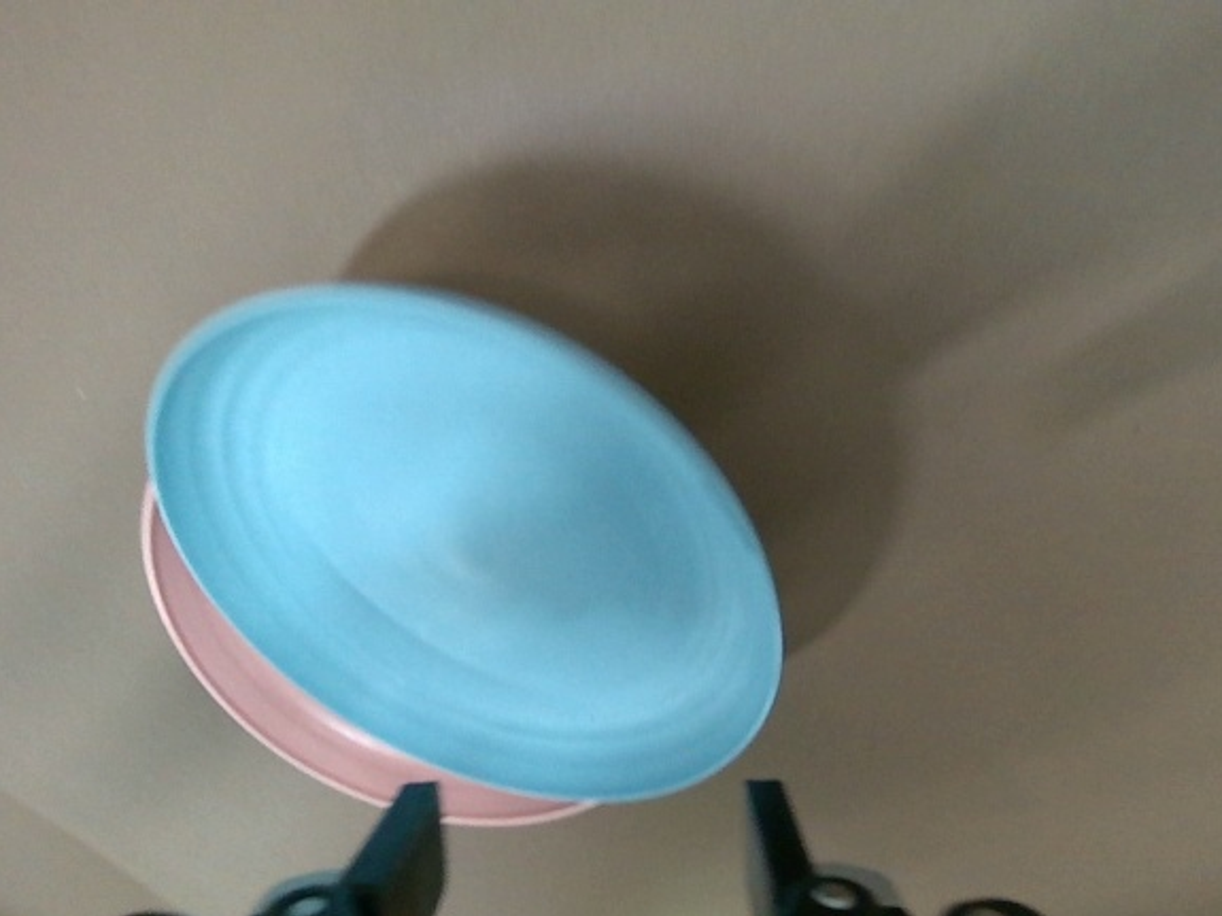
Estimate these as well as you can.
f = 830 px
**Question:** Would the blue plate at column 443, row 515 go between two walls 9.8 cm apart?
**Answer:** no

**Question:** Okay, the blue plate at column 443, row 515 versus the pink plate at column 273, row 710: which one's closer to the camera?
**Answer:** blue plate

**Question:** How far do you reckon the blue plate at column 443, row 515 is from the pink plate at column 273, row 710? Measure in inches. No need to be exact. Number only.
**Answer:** 5

